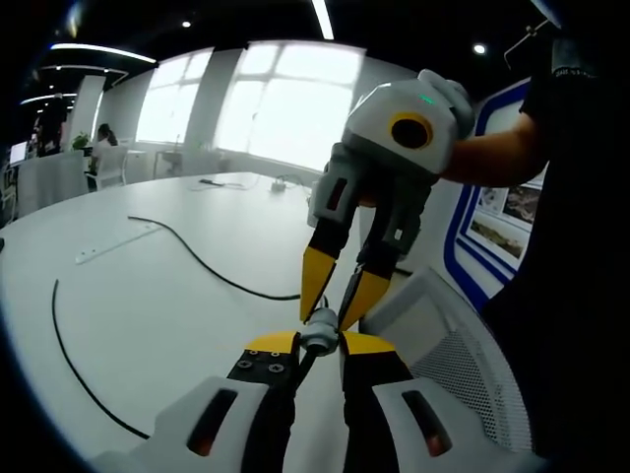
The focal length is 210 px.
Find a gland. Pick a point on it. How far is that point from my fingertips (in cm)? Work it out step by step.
Where the fingertips would meet: at (324, 337), depth ≈ 11.6 cm
Gland: at (319, 335), depth ≈ 11.0 cm
Ahead = object depth − fingertip depth = 11.0 − 11.6 = -0.6 cm
Right of the fingertips ≈ -0.3 cm
Down from the fingertips ≈ -0.4 cm
Total distance = √(ahead² + right² + down²) = √((-0.6)² + (-0.3)² + (-0.4)²) = 0.8 cm
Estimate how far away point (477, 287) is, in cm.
133.3
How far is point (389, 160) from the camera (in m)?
0.141
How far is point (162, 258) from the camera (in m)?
0.372
